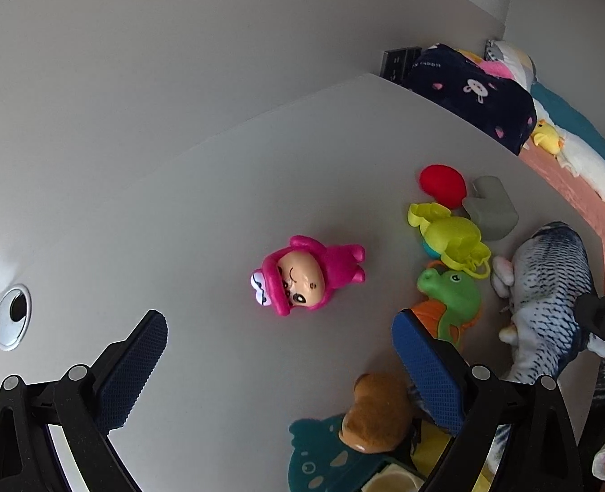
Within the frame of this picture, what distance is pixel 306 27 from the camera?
0.245 metres

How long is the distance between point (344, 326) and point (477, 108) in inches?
18.69

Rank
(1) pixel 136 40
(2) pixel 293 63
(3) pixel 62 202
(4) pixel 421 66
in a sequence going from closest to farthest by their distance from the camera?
(1) pixel 136 40 < (3) pixel 62 202 < (2) pixel 293 63 < (4) pixel 421 66

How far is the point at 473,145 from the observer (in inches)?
11.75

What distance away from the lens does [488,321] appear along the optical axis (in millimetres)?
168

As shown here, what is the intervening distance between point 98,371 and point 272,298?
3.74 inches

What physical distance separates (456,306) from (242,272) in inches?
5.47

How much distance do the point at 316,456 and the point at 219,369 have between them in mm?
75

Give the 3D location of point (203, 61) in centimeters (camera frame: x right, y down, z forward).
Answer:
(-8.5, -16.4, 19.5)

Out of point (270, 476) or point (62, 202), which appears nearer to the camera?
point (270, 476)

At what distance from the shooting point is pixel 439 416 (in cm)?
6.5

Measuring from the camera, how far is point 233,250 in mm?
188

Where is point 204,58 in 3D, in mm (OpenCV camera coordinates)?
(-84, -166, 194)

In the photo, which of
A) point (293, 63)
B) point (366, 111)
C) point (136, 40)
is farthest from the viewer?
point (366, 111)

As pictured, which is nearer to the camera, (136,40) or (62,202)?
(136,40)

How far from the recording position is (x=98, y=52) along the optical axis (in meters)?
0.120

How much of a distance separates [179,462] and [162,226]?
0.168 metres

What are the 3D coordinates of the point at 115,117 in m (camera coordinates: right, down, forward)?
(-0.149, -0.104, 0.168)

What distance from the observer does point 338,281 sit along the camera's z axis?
156mm

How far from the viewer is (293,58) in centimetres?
26.8

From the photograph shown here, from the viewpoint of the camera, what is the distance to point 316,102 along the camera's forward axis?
315mm

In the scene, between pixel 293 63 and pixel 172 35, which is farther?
pixel 293 63

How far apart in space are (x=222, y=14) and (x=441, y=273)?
270mm
